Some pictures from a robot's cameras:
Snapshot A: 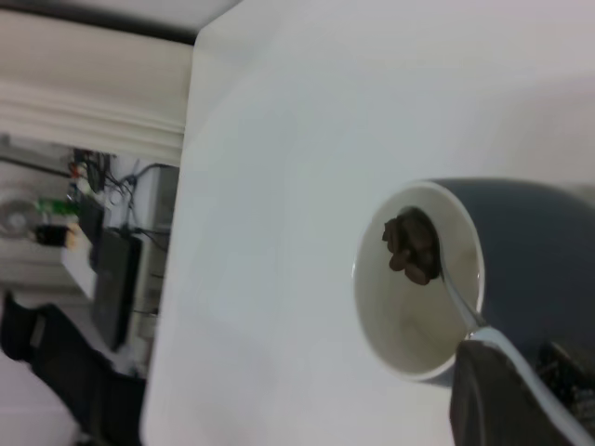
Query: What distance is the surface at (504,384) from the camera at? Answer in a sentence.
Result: The surface at (504,384) appears at a camera distance of 10.2 cm.
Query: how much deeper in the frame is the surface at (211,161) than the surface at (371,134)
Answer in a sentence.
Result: Relative to the camera, the surface at (211,161) is deeper than the surface at (371,134) by 28.4 cm.
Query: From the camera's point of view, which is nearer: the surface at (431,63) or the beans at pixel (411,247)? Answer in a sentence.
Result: Depth-wise, of the surface at (431,63) and the beans at pixel (411,247), the nearer is the beans at pixel (411,247).
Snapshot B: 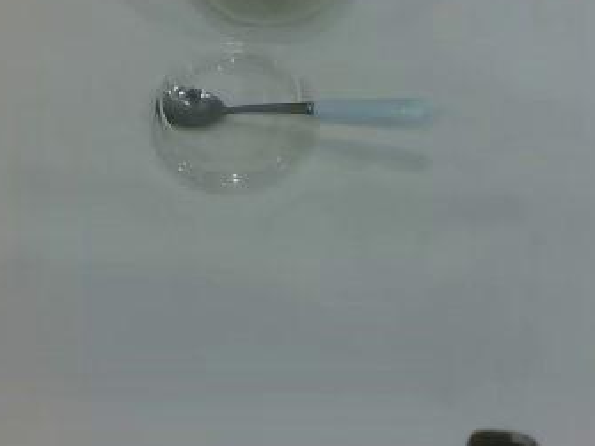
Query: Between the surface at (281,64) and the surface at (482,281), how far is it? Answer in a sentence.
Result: A string stretched from the surface at (482,281) to the surface at (281,64) would measure 16.5 cm.
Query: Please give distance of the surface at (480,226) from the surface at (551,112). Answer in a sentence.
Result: The actual distance between the surface at (480,226) and the surface at (551,112) is close to 8.0 cm.
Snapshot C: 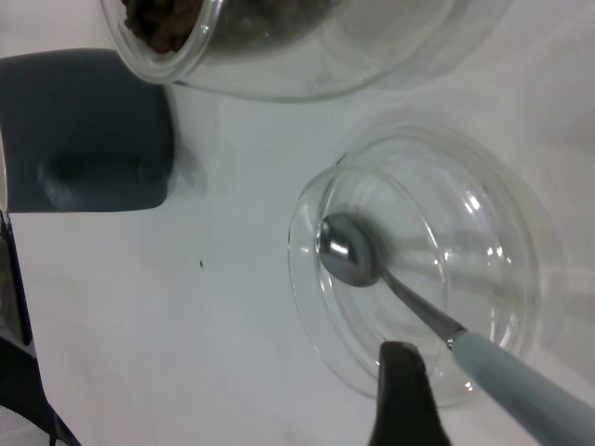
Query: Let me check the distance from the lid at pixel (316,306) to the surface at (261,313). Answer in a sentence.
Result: In the real scene, the lid at pixel (316,306) and the surface at (261,313) are separated by 4.8 cm, point to point.
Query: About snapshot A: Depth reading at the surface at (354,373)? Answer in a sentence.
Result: Looking through the camera, the surface at (354,373) is about 39.5 cm away.
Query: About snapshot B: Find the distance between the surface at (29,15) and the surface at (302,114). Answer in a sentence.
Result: The actual distance between the surface at (29,15) and the surface at (302,114) is close to 16.7 cm.
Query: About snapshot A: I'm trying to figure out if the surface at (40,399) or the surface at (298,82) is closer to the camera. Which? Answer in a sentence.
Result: In the comparison between the surface at (40,399) and the surface at (298,82), the closer to the camera is the surface at (298,82).
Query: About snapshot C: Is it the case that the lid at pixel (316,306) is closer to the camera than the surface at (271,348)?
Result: Yes.
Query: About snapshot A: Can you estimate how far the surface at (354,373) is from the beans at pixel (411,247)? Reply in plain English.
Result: Straight-line distance, the beans at pixel (411,247) to the surface at (354,373): 20.7 cm.
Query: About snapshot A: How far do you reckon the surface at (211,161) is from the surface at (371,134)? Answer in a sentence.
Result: As the crow flies, the surface at (211,161) to the surface at (371,134) is 32.4 cm.
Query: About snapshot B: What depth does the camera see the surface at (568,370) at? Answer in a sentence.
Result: The camera is separated from the surface at (568,370) by 49.3 cm.
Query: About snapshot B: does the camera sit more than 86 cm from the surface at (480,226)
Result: No.
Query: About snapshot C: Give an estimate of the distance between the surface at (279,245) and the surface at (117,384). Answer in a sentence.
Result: distance from the surface at (279,245) to the surface at (117,384) is roughly 33.9 cm
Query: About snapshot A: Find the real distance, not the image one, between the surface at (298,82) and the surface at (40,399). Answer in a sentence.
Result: The estimated distance from the surface at (40,399) to the surface at (298,82) is 252.2 cm.
